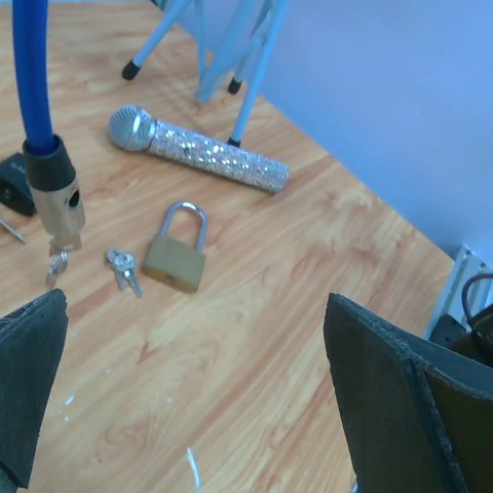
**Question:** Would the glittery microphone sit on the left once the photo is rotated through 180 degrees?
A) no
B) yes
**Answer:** A

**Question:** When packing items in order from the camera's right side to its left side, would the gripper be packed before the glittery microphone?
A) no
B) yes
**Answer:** B

